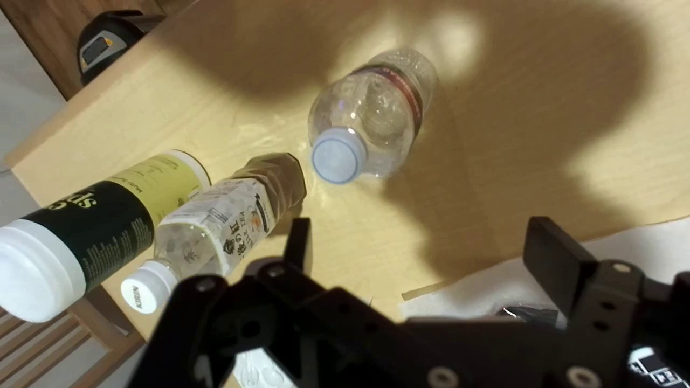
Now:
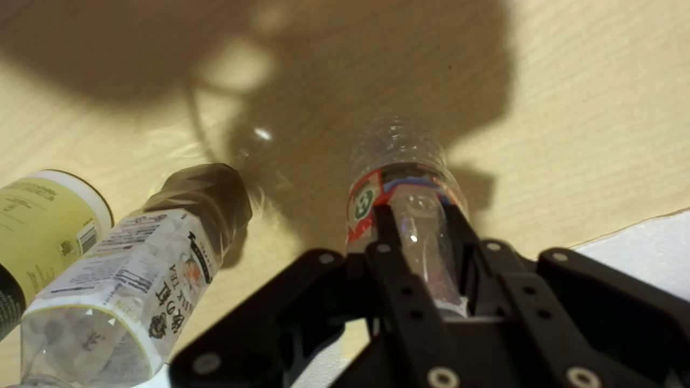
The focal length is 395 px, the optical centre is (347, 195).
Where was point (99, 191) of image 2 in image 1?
[205, 167]
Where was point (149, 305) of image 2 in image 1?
[224, 231]
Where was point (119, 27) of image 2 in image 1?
[228, 53]
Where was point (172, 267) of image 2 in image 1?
[242, 212]
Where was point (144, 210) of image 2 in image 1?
[230, 178]
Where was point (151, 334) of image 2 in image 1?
[224, 249]
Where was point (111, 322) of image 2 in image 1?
[202, 235]
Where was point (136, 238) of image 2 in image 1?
[223, 192]
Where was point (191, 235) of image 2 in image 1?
[257, 195]
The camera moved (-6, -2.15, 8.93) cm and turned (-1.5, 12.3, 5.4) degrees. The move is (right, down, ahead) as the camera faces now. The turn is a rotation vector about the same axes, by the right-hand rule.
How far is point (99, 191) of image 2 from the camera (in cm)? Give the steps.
In image 1: (205, 167)
Lens distortion: small
Without the rotation = (205, 167) rotated by (1.5, -12.3, -5.4) degrees = (96, 172)
Disparity in y = 172 − 191 = -19 px
Pixels from centre = 172 − 195 = -23 px
Depth = (focal length × move down − pixels from centre × move ahead) ÷ disparity = (395 × (-2.15) − (-23) × 8.93) ÷ (-19) = (-849.25 − (-205.39)) ÷ (-19) = -643.86 ÷ (-19) = 33.9 cm
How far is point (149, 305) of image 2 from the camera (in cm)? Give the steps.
In image 1: (224, 231)
Lens distortion: small
Without the rotation = (224, 231) rotated by (1.5, -12.3, -5.4) degrees = (127, 240)
Disparity in y = 240 − 305 = -65 px
Pixels from centre = 240 − 195 = 45 px
Depth = (focal length × move down − pixels from centre × move ahead) ÷ disparity = (395 × (-2.15) − 45 × 8.93) ÷ (-65) = (-849.25 − 401.85) ÷ (-65) = -1251.1 ÷ (-65) = 19.2 cm
